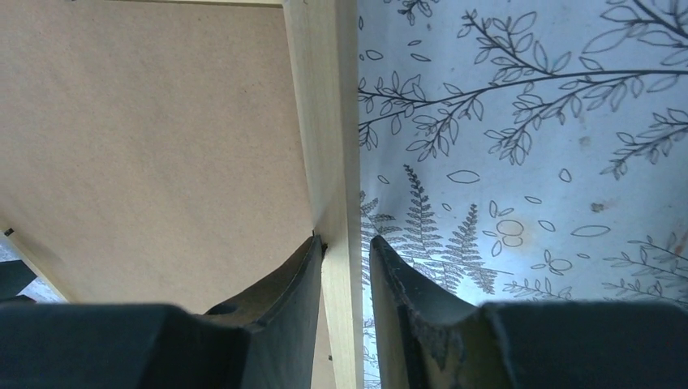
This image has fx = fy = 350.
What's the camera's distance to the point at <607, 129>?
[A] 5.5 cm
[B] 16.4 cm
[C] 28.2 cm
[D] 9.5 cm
[D]
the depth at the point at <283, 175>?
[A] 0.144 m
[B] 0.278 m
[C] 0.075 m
[A]
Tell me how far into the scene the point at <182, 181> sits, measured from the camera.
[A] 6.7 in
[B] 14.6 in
[A]
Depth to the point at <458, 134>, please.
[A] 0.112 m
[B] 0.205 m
[A]
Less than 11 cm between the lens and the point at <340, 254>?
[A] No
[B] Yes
[A]
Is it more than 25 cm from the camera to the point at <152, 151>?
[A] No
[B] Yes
[A]
